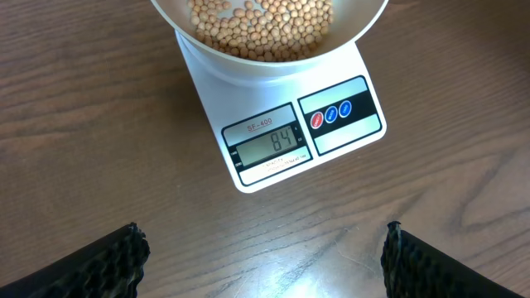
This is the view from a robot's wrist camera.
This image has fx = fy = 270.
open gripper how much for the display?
1.9 centimeters.
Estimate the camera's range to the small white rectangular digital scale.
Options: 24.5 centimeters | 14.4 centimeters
24.5 centimeters
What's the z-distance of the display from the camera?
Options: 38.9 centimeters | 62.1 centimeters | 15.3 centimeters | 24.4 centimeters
24.4 centimeters
